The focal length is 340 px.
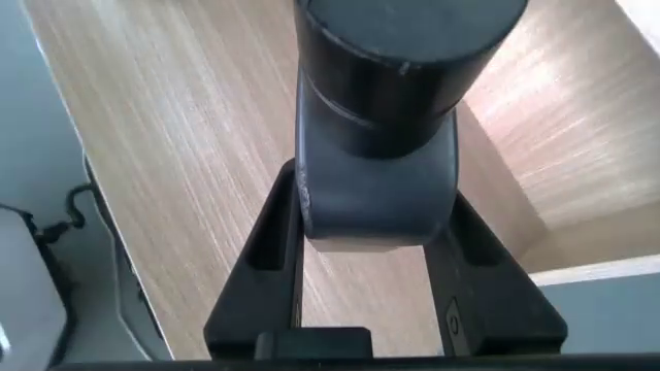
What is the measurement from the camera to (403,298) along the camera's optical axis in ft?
1.141

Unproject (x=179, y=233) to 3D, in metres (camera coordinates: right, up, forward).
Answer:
(-0.126, -0.042, 0.285)

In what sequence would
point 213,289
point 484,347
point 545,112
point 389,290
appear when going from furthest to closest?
point 545,112 > point 389,290 > point 213,289 > point 484,347

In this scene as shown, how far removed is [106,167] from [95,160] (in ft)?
0.034

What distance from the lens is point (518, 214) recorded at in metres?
0.475

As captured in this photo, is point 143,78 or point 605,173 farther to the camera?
point 605,173

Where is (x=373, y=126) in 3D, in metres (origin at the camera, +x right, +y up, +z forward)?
(0.009, 0.011, 0.065)

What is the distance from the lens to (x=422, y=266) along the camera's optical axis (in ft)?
1.221

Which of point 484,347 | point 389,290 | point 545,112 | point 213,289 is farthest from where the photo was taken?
point 545,112

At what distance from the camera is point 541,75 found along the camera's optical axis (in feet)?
1.376

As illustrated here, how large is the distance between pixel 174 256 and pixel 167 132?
11.5 cm

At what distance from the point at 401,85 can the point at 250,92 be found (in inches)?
13.37

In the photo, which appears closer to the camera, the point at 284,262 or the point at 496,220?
the point at 284,262

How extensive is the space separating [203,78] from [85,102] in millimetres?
108

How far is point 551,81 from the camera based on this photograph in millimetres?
413

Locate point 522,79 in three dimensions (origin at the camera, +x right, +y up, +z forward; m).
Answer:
(0.252, 0.137, 0.439)

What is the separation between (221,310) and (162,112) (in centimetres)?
29.5

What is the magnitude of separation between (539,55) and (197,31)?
40.8cm

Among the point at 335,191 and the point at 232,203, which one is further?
the point at 232,203

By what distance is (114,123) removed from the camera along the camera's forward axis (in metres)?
0.297

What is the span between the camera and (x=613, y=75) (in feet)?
1.194

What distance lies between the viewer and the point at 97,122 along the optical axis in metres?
0.291

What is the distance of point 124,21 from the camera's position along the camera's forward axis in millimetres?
339
